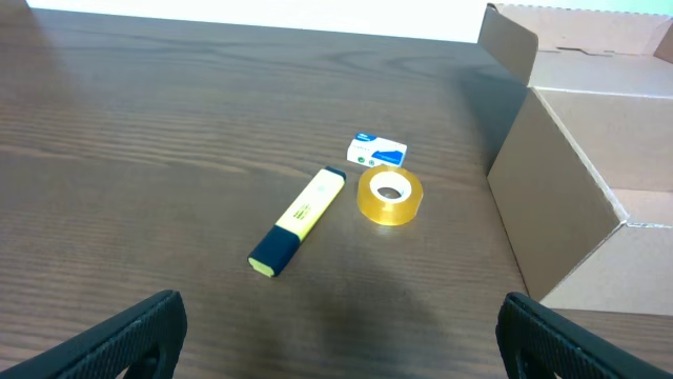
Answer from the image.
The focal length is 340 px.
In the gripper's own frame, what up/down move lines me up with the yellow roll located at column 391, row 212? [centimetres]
6.8 centimetres down
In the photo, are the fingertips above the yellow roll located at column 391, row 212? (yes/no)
no
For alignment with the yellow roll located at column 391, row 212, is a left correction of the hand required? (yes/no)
no
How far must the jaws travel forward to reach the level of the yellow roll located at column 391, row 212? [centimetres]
17.3 centimetres
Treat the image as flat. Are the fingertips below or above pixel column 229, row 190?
below
